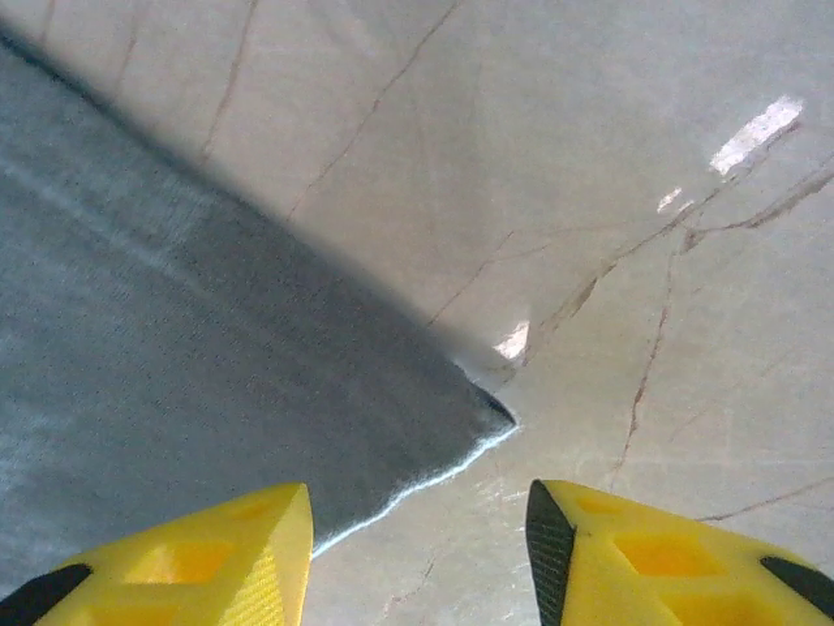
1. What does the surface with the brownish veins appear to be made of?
It looks like polished stone, such as marble, or a tile made to look like it.
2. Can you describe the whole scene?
A grey-blue piece of fabric lies on a pale, shiny surface with brownish veins, with one corner pointing to the right. Two yellow gripper fingers with dark parts reach in from the bottom of the view. A few bright patches of reflected light show on the surface.
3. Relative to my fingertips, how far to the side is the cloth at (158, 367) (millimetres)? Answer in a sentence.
That's 57 millimeters to the left.
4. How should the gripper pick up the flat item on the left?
Pinch it at the corner that points between the fingers, then lift slowly so it doesn't slip out.
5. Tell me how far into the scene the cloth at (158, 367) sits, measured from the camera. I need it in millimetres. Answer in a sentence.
I'd say 111 millimeters.
